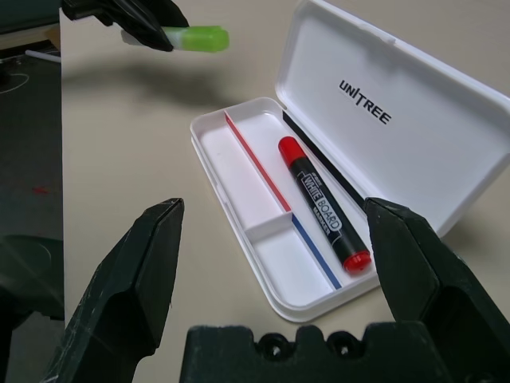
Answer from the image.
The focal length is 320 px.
Input: How wide should I open the fingers to get around the marker at (346, 242) in millimetres? Leave out the unit.
Output: 16
